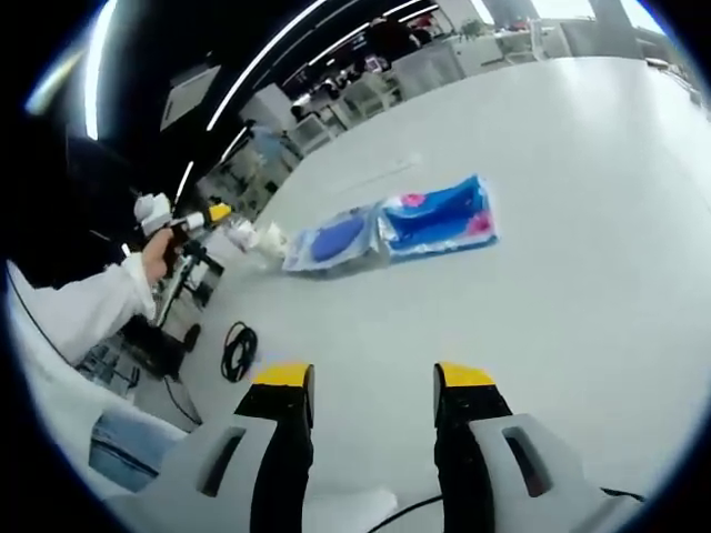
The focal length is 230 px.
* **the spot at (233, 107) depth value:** 380.9 cm
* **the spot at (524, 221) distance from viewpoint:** 20.1 cm
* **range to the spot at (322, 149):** 104.0 cm
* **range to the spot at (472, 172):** 29.5 cm
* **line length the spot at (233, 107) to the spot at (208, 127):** 73.6 cm
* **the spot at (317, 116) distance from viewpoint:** 256.2 cm
